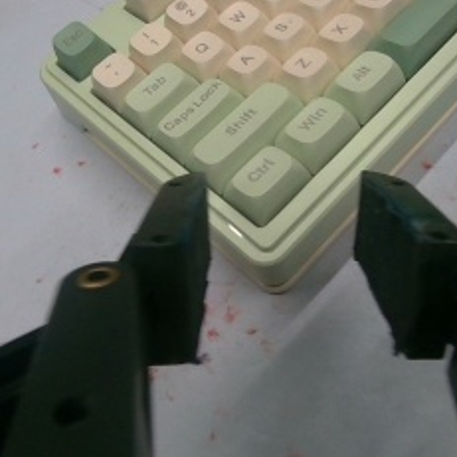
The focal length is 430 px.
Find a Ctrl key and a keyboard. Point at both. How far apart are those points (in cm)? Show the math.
Ctrl key: pixel (272, 179), depth ≈ 12.6 cm
Keyboard: pixel (279, 93), depth ≈ 13.8 cm
Offset across the image ≈ 3.0 cm
Depth offset = 13.8 - 12.6 = 1.2 cm
Distance = sqrt(offset across the image^2 + depth offset^2) = sqrt(3.0^2 + 1.2^2) = 3.2 cm
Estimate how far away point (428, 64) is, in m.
0.140
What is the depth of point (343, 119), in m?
0.131
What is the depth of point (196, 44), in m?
0.157
